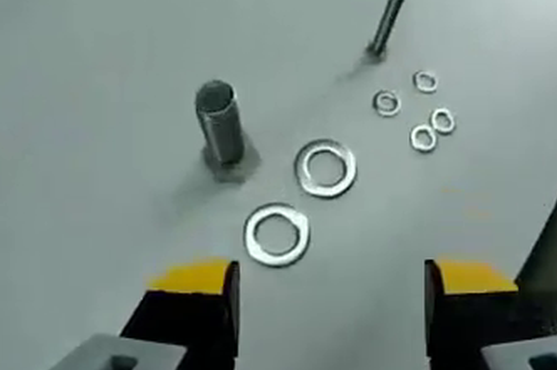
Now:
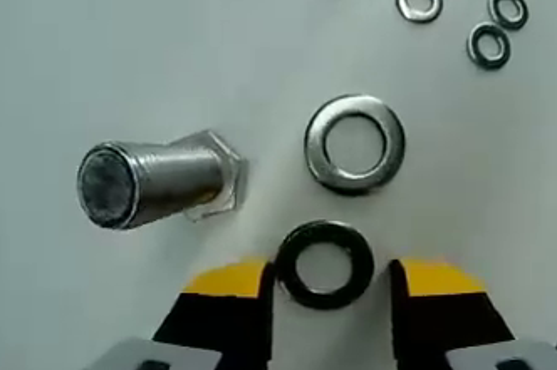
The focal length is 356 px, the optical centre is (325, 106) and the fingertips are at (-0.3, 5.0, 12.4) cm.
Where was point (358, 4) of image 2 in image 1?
[349, 95]
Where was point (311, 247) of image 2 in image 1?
[274, 220]
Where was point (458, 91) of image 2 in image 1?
[397, 159]
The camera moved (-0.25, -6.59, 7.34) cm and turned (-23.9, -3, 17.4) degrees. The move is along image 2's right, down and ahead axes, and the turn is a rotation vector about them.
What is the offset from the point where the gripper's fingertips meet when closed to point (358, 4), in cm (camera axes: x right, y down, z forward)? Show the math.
In image 1: (349, 95)
Lens distortion: small
With the camera's turn undone = (349, 95) rotated by (23.9, 3, -17.4) degrees = (342, -74)
Disparity in y = -74 − 4 = -78 px
Pixels from centre = -74 − 106 = -180 px
Depth = (focal length × move down − pixels from centre × move ahead) ÷ disparity = (356 × (-6.59) − (-180) × 7.34) ÷ (-78) = (-2346.04 − (-1321.2)) ÷ (-78) = -1024.84 ÷ (-78) = 13.1 cm
Right of the camera = (x − centre x) × depth ÷ focal length = (358 − 325) × 13.1 ÷ 356 = 1.2 cm
Down from the camera = (y − centre y) × depth ÷ focal length = (4 − 106) × 13.1 ÷ 356 = -3.8 cm
From the fingertips = (right, down, depth) − fingertips = (1.2, -3.8, 13.1) − (-0.3, 5.0, 12.4) = (1.5, -8.8, 0.7) cm
Is that point where the fingertips would close? no
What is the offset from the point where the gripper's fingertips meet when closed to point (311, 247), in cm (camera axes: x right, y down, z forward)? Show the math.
In image 1: (274, 220)
Lens distortion: small
With the camera's turn undone = (274, 220) rotated by (23.9, 3, -17.4) degrees = (307, 76)
Disparity in y = 76 − 247 = -171 px
Pixels from centre = 76 − 106 = -30 px
Depth = (focal length × move down − pixels from centre × move ahead) ÷ disparity = (356 × (-6.59) − (-30) × 7.34) ÷ (-171) = (-2346.04 − (-220.2)) ÷ (-171) = -2125.84 ÷ (-171) = 12.4 cm
Right of the camera ≈ -0.5 cm
Down from the camera ≈ 5.3 cm
From the fingertips = (right, down, depth) − fingertips = (-0.5, 5.3, 12.4) − (-0.3, 5.0, 12.4) = (-0.2, 0.3, 0.0) cm
Is that point where the fingertips would close? yes
